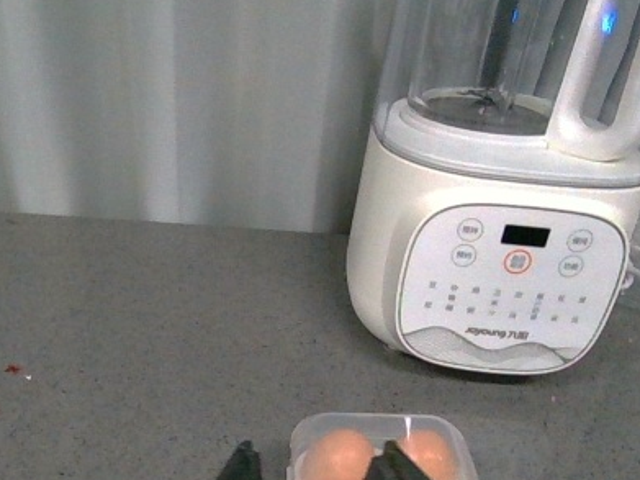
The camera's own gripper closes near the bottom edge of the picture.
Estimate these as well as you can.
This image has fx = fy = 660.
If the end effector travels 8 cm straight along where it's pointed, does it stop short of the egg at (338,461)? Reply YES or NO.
YES
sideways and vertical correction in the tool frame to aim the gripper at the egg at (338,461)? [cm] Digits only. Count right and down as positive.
+3.7, +16.6
